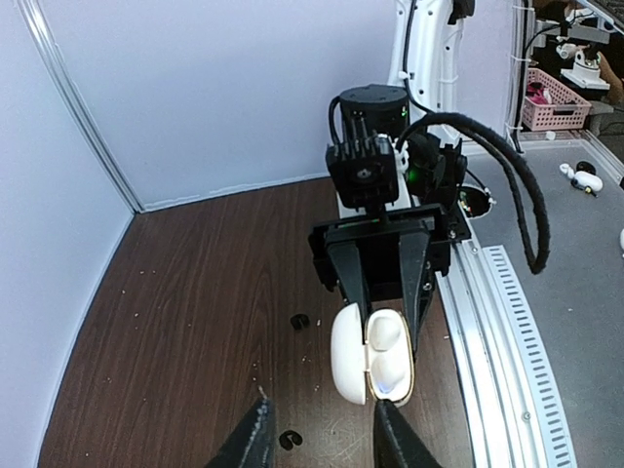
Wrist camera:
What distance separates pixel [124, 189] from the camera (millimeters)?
792 millimeters

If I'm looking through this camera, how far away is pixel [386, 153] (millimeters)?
156 millimeters

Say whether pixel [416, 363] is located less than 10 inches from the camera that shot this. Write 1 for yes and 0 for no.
0

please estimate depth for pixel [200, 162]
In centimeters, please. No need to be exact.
76 centimeters

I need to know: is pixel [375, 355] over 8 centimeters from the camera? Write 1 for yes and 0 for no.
1

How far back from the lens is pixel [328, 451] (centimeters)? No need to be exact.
34 centimeters

